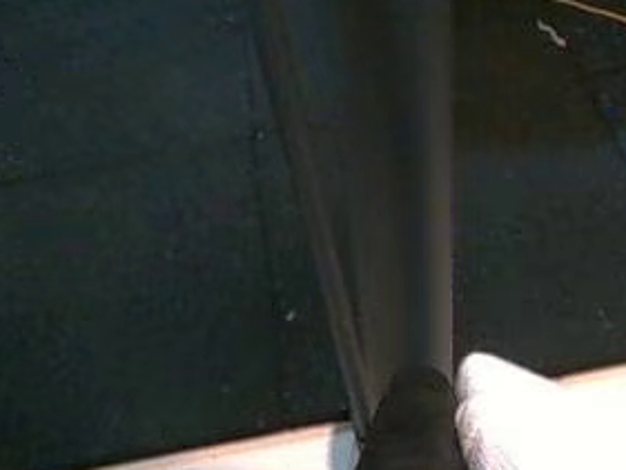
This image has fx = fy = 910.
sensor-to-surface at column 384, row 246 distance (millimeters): 143
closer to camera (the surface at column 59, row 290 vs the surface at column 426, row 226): surface at column 426, row 226
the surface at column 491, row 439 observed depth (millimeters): 77
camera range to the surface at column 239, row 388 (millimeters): 921
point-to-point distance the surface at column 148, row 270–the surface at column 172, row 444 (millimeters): 229
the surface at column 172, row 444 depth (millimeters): 891
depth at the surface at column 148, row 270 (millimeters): 1044
